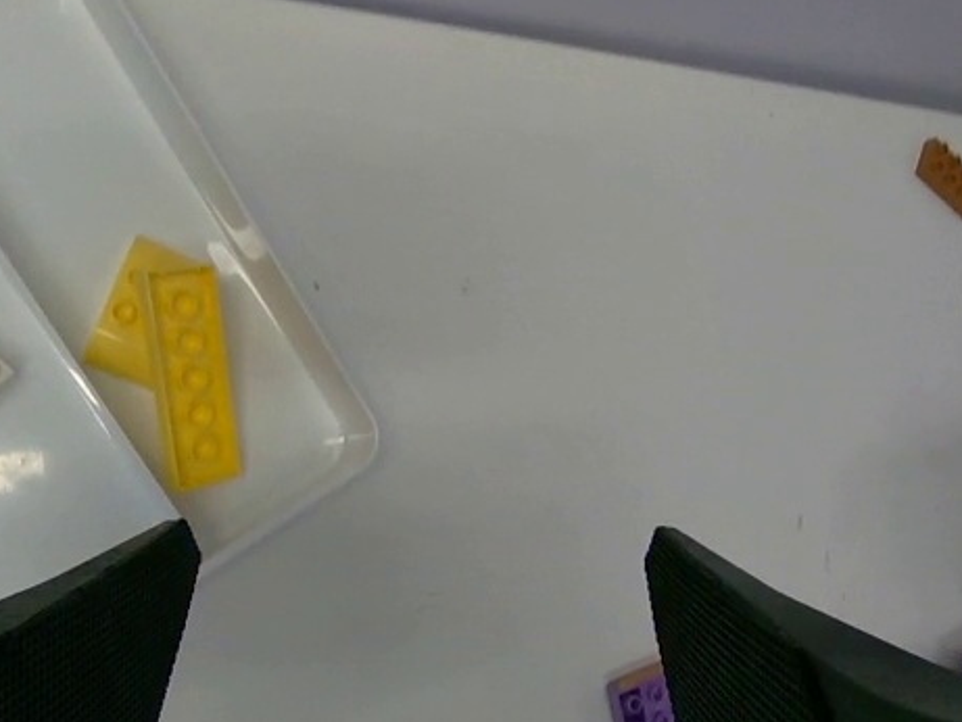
Looking at this wrist camera image, in which direction, left or right, would the white tray located at (15, 53) have to be shifted to sit in line with the gripper?
=> Right
Which way across the photo must the yellow lego located at (190, 370) be dragged so that it reaches the white tray located at (15, 53)? Answer right or left.
=> Left
Should the yellow lego located at (190, 370) go down or up in the frame in order to reach the white tray located at (15, 53)?
=> Up
